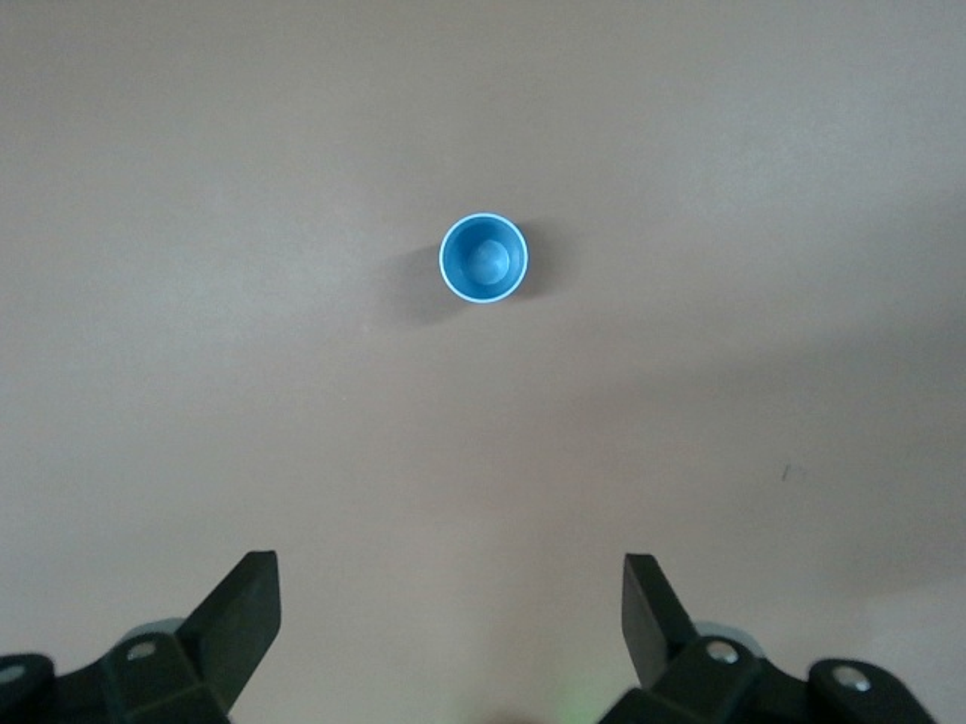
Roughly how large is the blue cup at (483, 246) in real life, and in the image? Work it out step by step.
Real size ≈ 8.2 cm
Edge pixels: (483, 213), (483, 302)
Size in the image = 302 - 213 = 89 px
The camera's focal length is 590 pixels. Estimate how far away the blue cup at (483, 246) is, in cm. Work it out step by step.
Distance from the camera = focal length · real size / size in the image = 590 · 8.2 / 89 = 54.4 cm
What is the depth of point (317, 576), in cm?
66.9
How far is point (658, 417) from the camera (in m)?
0.644
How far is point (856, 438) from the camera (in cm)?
64.8
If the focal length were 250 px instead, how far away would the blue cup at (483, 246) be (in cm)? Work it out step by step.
Distance from the camera = focal length · real size / size in the image = 250 · 8.2 / 89 = 23.0 cm
